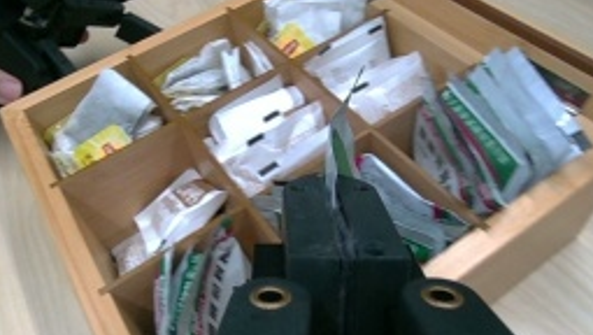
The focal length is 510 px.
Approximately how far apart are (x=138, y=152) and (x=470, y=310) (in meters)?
0.220

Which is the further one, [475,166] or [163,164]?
[163,164]

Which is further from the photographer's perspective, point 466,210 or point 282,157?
point 282,157

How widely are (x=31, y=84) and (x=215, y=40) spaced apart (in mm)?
123

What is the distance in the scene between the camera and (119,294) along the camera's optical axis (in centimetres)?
20.7

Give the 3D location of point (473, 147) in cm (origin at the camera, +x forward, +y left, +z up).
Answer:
(22.0, -7.6, 0.8)

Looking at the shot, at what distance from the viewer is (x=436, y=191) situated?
0.217 meters

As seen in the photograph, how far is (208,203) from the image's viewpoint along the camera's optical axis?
0.782ft

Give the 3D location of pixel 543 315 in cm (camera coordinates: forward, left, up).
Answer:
(25.4, -12.3, -7.4)

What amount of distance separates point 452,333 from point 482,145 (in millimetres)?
179

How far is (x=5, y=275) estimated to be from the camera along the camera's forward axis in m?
0.298

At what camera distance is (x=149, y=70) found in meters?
0.315

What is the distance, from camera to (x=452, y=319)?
0.218 feet

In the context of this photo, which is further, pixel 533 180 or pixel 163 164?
pixel 163 164

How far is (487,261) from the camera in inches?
7.87

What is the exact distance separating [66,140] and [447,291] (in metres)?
0.267

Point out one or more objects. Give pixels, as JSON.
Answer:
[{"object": "tea sachet", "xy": [340, 152]}]

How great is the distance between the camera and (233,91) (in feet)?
0.901
